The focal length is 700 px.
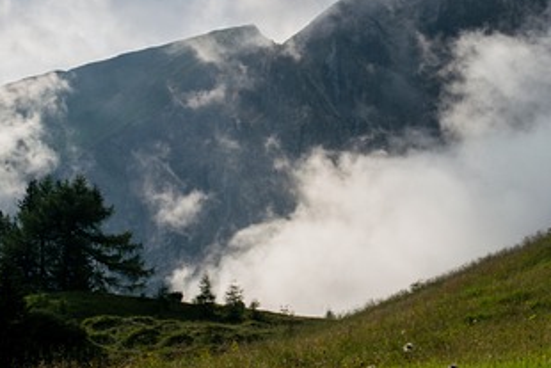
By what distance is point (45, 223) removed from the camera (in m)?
70.2

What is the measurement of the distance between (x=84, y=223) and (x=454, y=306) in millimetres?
54360

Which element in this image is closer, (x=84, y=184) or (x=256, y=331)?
(x=256, y=331)

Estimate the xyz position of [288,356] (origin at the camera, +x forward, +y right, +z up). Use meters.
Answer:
(15.58, 0.32, -3.67)

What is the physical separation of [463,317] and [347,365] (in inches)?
384

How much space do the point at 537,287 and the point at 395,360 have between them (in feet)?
37.8

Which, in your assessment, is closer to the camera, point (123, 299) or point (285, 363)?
point (285, 363)

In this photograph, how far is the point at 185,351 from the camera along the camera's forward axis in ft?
92.9

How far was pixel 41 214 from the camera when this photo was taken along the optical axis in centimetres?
7000

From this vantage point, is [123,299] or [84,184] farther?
[84,184]

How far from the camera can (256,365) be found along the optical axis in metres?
12.9

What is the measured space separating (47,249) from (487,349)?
65.8 meters

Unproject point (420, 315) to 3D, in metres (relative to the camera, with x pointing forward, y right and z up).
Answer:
(22.82, 4.68, -4.18)

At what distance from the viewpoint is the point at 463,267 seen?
130 feet

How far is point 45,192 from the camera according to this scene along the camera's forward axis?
74.0 m

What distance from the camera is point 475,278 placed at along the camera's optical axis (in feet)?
97.4

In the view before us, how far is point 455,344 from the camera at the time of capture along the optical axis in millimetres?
14080

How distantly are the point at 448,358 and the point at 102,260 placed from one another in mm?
64412

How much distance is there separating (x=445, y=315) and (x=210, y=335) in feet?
58.7

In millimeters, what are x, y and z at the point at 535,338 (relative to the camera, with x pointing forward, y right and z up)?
(12759, 4717, -2778)

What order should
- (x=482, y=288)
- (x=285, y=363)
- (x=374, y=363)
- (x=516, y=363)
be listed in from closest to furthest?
(x=516, y=363) < (x=374, y=363) < (x=285, y=363) < (x=482, y=288)

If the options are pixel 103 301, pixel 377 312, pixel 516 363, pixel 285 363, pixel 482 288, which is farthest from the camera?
pixel 103 301

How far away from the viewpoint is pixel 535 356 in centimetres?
908
